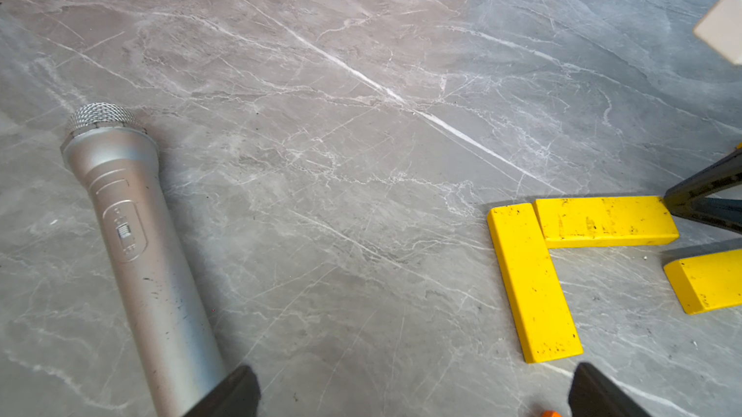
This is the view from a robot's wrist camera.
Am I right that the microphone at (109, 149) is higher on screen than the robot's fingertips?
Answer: yes
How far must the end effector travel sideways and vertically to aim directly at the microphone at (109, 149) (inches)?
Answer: left: 7.6 inches, then up: 0.7 inches
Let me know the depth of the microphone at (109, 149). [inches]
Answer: 8.1 inches
